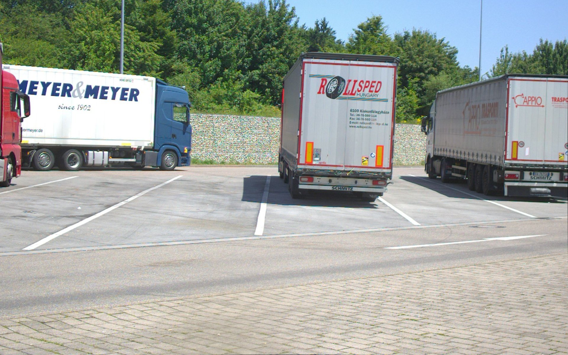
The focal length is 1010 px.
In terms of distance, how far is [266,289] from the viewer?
11010mm

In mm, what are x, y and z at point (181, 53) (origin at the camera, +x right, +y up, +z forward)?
(-5549, 6578, 55797)

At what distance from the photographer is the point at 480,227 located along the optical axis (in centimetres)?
2217

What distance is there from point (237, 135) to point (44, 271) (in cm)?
4124

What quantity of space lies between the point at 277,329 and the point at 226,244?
353 inches

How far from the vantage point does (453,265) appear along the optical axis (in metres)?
13.9

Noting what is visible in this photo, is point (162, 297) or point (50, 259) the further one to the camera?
point (50, 259)

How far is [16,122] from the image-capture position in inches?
1150

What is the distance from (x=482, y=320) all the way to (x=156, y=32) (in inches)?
2047

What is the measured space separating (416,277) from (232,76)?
153ft

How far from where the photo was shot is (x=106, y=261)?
551 inches

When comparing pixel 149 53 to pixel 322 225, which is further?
pixel 149 53

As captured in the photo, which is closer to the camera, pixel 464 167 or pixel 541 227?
pixel 541 227

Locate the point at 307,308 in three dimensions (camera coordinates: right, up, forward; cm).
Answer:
(23, -121, 919)

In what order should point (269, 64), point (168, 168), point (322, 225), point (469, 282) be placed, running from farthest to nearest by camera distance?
1. point (269, 64)
2. point (168, 168)
3. point (322, 225)
4. point (469, 282)

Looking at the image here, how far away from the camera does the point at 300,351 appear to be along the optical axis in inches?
287

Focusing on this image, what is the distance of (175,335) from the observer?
7.68 meters

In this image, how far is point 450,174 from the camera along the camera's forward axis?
142 ft

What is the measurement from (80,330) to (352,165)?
758 inches

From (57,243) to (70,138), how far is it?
24.5 meters

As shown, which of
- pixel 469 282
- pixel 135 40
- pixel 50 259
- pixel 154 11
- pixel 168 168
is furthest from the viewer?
pixel 154 11

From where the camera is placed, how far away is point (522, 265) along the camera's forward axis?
12752 mm

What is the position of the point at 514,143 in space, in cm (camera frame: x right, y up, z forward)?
(724, 94, 3161)
